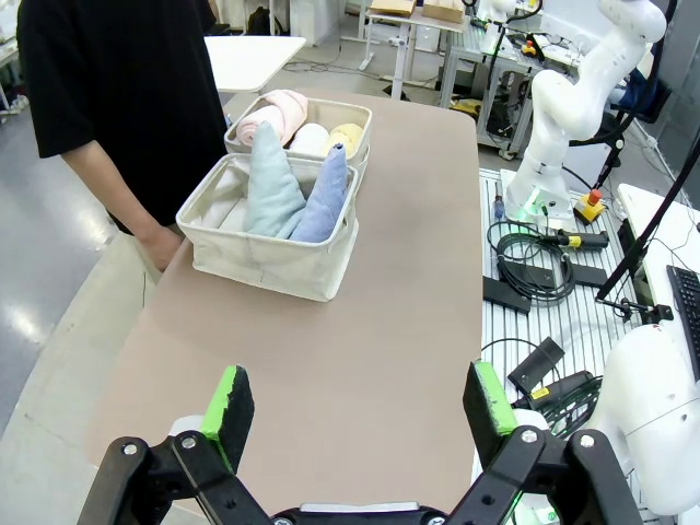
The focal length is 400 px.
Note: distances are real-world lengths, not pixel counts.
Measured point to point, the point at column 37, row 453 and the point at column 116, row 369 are 1.261 meters apart.
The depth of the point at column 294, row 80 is 3.281 meters.
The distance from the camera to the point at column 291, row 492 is 0.481 meters.
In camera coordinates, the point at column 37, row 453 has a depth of 1.160 meters.
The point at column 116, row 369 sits 0.571 meters from the camera.
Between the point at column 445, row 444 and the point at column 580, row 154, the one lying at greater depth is the point at column 580, row 154.
